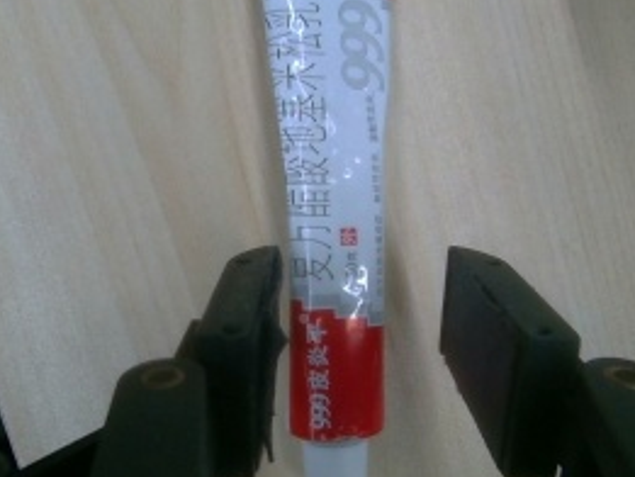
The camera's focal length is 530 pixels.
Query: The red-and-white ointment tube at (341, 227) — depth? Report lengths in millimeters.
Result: 109 millimeters.
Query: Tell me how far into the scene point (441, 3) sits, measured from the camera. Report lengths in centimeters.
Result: 13 centimeters.
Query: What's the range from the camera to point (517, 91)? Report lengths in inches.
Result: 5 inches.
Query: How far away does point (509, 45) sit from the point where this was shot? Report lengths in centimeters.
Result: 13 centimeters.
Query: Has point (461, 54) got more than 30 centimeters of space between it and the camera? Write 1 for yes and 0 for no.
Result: 0
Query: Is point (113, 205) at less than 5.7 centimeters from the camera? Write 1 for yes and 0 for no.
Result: 0
